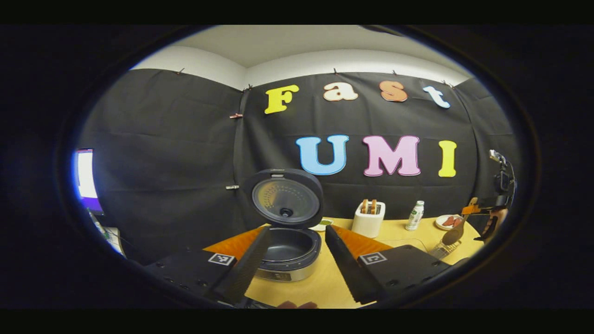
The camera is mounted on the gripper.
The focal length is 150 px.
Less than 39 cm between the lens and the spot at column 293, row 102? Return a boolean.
False
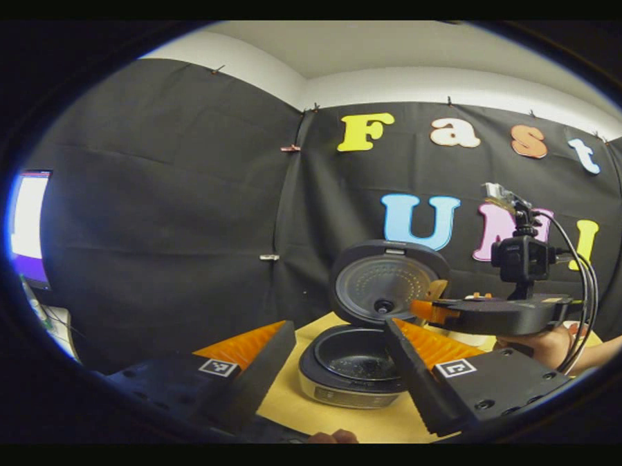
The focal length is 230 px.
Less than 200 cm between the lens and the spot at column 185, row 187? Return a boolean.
True
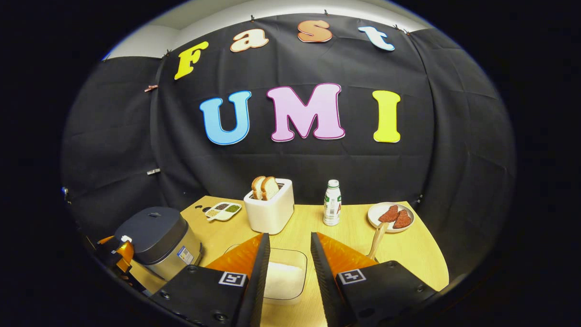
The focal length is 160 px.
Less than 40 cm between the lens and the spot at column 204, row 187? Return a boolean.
False
